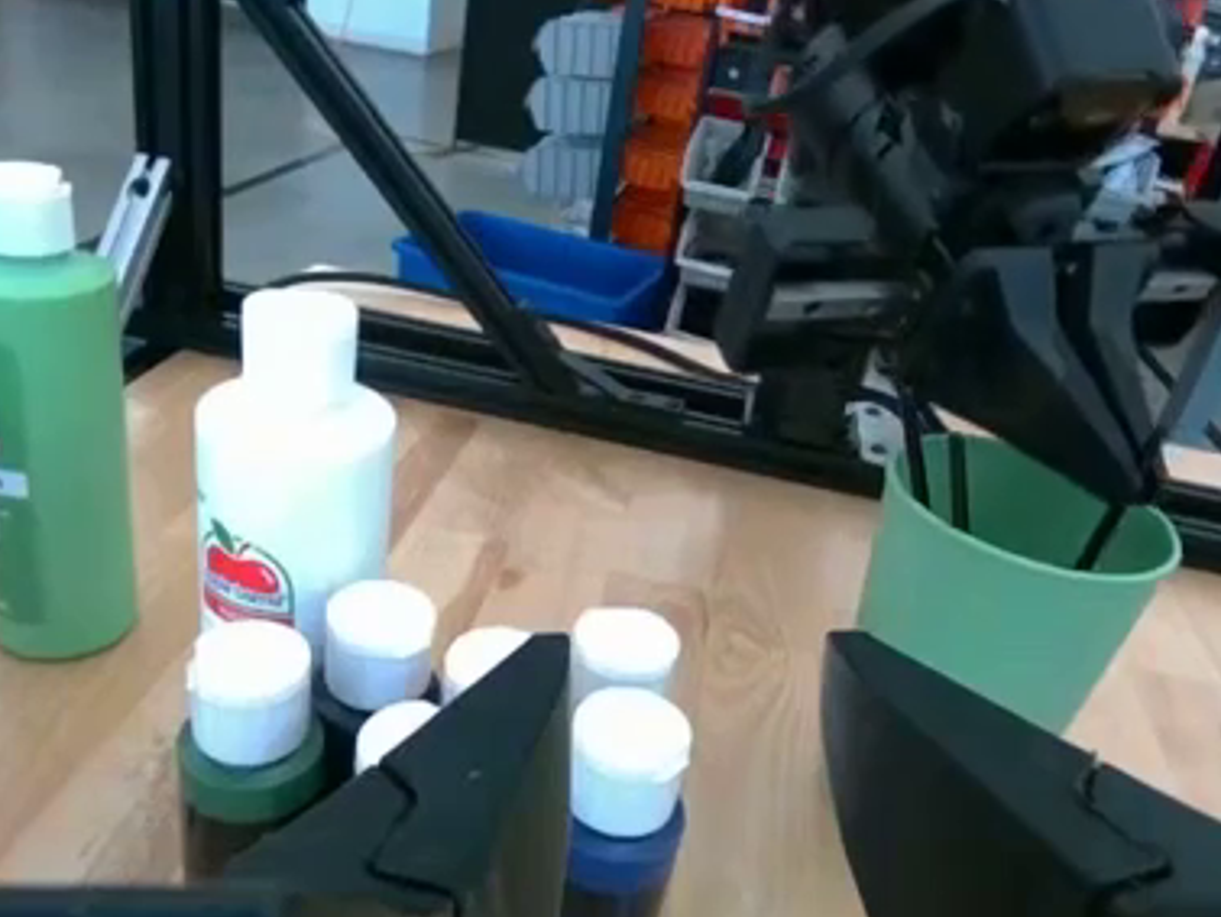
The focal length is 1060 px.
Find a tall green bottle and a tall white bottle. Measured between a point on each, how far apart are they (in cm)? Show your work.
Tall green bottle: pixel (37, 439), depth ~ 32.5 cm
Tall white bottle: pixel (296, 490), depth ~ 25.1 cm
Offset across the image ~ 10.3 cm
Depth offset = 32.5 - 25.1 = 7.4 cm
Total distance = sqrt(offset across the image**2 + depth offset**2) = sqrt(10.3**2 + 7.4**2) = 12.7 cm
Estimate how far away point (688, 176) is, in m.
2.16
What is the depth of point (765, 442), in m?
0.57
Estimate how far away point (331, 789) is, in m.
0.25
